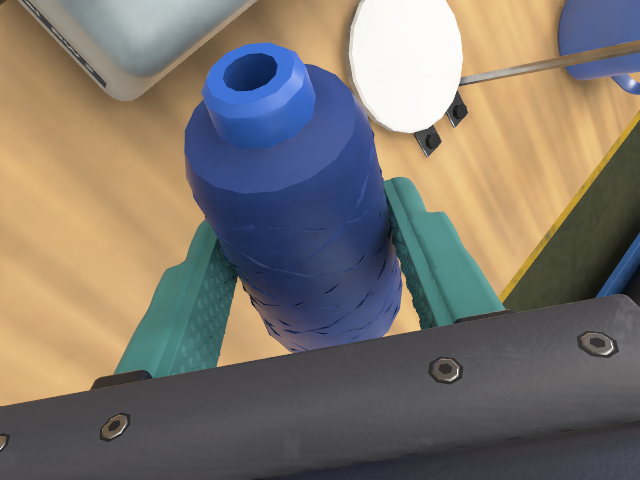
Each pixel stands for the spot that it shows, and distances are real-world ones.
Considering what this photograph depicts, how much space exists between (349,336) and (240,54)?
10.3 centimetres

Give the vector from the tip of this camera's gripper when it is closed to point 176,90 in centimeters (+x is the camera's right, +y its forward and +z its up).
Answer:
(-6.8, 5.4, 6.9)

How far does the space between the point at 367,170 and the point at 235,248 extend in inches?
1.55

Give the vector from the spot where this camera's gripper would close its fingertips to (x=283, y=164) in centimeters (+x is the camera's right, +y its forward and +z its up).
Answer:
(-0.3, -6.5, 0.9)

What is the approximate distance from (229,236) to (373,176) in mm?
39

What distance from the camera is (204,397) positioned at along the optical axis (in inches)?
2.50

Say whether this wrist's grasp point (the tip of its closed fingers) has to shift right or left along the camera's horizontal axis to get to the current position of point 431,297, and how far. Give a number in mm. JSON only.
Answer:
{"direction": "right", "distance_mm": 29}

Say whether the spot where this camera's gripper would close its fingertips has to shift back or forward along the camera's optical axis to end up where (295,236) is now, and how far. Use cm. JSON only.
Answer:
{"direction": "back", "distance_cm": 5.7}

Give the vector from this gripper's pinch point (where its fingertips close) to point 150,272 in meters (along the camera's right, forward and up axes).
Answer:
(-0.085, 0.063, -0.024)

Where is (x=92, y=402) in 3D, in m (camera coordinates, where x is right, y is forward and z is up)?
(-0.038, 0.068, -0.027)

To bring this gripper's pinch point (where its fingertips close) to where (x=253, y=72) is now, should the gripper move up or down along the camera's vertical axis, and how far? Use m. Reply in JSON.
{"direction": "up", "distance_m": 0.031}

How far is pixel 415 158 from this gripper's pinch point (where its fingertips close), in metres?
0.164

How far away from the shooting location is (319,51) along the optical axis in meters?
0.241

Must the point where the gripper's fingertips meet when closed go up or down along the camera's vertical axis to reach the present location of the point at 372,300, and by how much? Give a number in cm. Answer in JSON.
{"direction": "down", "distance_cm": 2.8}

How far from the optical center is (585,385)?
0.169 ft

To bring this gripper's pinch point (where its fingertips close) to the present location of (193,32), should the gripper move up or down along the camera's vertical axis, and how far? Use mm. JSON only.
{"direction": "up", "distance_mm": 59}

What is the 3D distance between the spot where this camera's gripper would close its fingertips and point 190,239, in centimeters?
9.7

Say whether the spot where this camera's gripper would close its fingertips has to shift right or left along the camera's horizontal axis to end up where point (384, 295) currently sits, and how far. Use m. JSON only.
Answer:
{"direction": "right", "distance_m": 0.028}

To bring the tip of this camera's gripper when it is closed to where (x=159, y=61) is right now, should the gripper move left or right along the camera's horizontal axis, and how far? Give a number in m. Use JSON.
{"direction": "left", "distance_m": 0.046}

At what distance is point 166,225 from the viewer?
216 mm
